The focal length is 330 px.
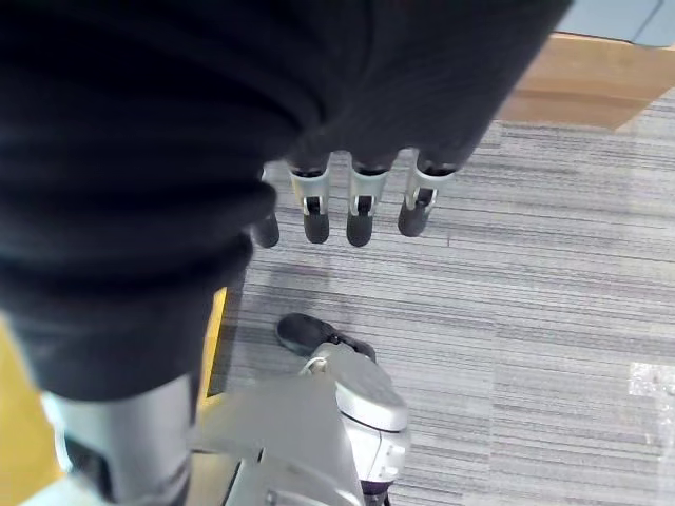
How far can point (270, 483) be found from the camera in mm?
130

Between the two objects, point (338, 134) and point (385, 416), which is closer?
point (338, 134)

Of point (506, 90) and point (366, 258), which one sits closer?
point (506, 90)

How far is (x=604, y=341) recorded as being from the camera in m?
0.520

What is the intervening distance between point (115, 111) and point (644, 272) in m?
0.726

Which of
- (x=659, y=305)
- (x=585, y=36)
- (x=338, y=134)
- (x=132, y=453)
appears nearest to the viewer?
(x=132, y=453)

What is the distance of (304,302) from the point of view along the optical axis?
561 millimetres

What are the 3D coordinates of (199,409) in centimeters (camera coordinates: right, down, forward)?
(-6.1, 7.0, 16.7)

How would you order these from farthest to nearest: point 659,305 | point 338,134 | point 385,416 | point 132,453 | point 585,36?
1. point 659,305
2. point 585,36
3. point 385,416
4. point 338,134
5. point 132,453

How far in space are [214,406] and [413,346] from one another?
16.69 inches

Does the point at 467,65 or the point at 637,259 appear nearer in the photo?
the point at 467,65

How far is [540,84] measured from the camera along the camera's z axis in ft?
1.566

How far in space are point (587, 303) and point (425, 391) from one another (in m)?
0.292

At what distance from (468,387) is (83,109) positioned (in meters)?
0.585

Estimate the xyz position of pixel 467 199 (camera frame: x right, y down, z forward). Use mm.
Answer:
(245, -118, 562)

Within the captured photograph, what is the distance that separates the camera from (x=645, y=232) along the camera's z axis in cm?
53.6

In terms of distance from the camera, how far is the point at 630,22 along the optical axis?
14.42 inches

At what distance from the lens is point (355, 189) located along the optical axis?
0.161m

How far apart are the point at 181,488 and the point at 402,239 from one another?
51.6cm

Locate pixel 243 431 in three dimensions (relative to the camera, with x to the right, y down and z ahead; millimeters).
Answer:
(-37, 75, 156)

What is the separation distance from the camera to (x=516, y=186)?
557mm

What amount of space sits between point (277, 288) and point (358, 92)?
1.640 feet

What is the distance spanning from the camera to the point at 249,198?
68mm
